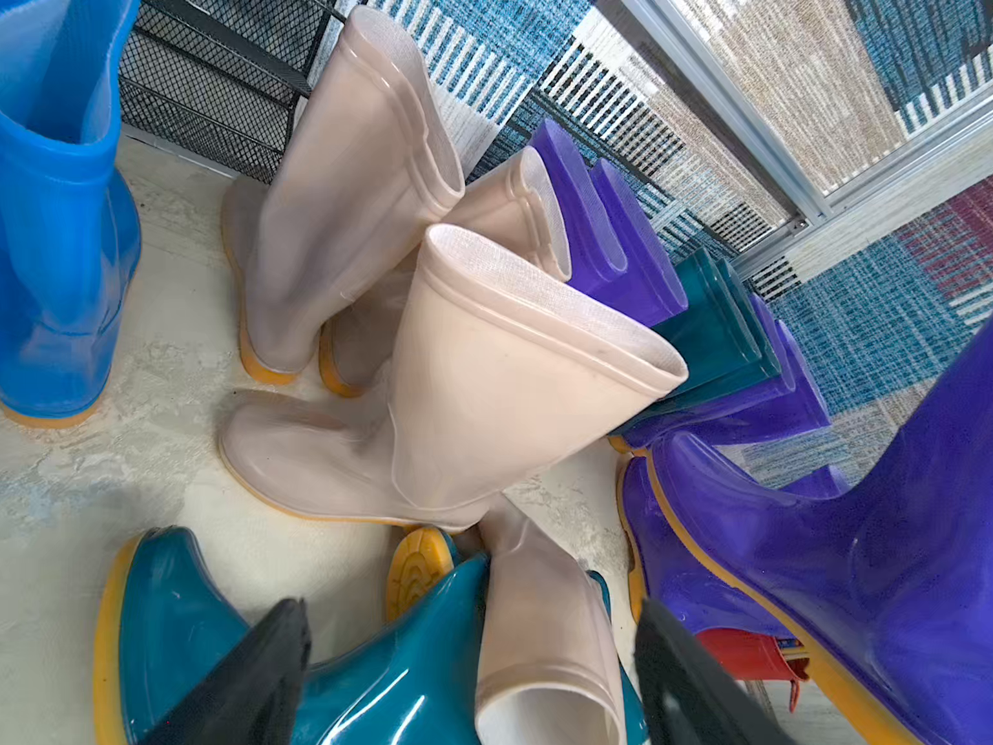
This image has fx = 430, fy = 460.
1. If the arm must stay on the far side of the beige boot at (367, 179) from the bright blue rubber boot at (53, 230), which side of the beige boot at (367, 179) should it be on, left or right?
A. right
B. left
A
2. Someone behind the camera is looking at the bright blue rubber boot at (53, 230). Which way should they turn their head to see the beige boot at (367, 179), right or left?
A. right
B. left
A
